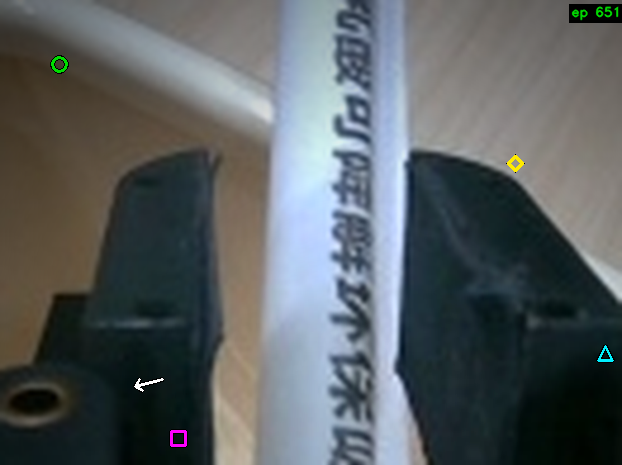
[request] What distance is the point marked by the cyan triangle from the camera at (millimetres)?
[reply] 77 millimetres
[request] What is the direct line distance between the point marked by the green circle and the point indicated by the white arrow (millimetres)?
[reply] 82 millimetres
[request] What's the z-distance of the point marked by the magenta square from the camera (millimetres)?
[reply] 77 millimetres
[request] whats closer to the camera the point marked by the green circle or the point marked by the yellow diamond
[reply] the point marked by the green circle
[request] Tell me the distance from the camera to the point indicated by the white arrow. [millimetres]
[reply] 76 millimetres
